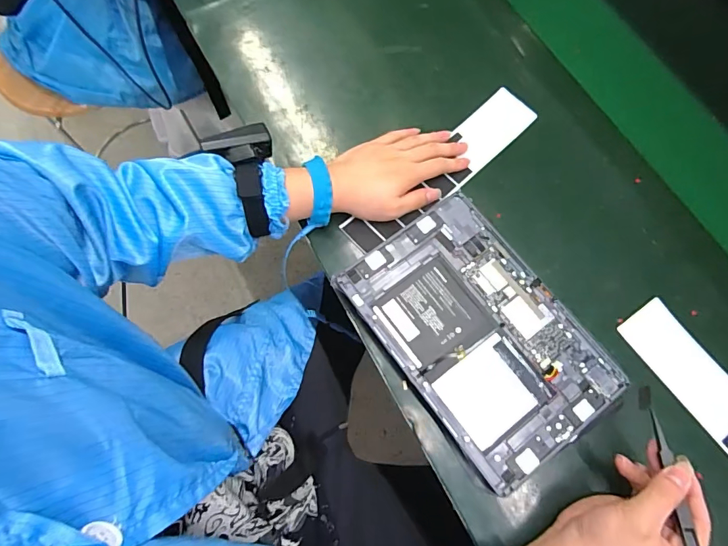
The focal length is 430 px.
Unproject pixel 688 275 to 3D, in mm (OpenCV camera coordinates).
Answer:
(348, 2, 446)

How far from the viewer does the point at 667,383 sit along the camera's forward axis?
0.411 metres

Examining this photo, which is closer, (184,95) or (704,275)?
(704,275)

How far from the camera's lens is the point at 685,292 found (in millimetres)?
440

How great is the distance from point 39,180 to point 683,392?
0.581m

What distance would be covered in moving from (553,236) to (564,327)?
108 millimetres

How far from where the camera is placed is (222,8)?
0.577 metres

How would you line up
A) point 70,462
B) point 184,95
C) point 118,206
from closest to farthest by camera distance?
point 70,462 < point 118,206 < point 184,95

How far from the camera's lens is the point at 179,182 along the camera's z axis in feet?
1.293

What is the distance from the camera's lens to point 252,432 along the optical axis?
0.518m

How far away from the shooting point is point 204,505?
32.1 centimetres

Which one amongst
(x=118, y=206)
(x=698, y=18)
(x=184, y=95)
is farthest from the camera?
(x=184, y=95)

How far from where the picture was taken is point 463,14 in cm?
56.2

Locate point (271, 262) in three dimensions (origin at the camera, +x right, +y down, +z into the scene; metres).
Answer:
(-0.258, -0.029, 1.231)

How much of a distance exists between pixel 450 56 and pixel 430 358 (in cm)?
38.5

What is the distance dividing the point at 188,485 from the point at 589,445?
1.160 feet

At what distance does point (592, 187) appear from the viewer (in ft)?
1.575

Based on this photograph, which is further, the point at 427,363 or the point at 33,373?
the point at 427,363

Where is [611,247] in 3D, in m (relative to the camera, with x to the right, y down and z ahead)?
(0.273, -0.028, 0.460)

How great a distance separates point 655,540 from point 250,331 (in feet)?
1.517

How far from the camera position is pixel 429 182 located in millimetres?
481

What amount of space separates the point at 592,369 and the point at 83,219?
1.516ft
